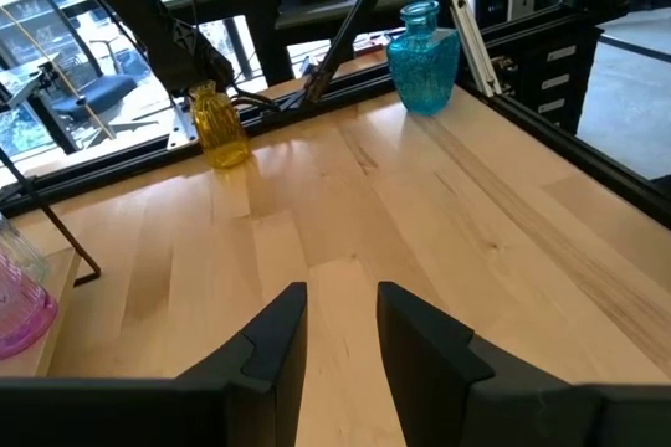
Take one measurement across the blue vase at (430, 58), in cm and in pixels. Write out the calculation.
Actual span ≈ 8.8 cm
Endpoints: (388, 58), (459, 58)
Apparent span = 459 - 388 = 71 px
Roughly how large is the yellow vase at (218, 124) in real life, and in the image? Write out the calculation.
Actual span ≈ 11.2 cm
Endpoints: (204, 82), (232, 165)
Apparent span = √((232 - 204)² + (165 - 82)²) = 88 px
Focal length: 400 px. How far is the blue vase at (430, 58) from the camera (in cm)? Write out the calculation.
Distance = focal length · actual span / apparent span = 400 · 8.8 / 71 = 49.6 cm
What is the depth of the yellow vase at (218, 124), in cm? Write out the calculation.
Distance = focal length · actual span / apparent span = 400 · 11.2 / 88 = 50.9 cm
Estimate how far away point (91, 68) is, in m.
2.743
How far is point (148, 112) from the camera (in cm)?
257.5
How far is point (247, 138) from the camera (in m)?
0.564
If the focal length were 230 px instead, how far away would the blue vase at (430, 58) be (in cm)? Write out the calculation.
Distance = focal length · actual span / apparent span = 230 · 8.8 / 71 = 28.5 cm
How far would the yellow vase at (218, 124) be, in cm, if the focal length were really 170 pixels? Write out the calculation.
Distance = focal length · actual span / apparent span = 170 · 11.2 / 88 = 21.6 cm
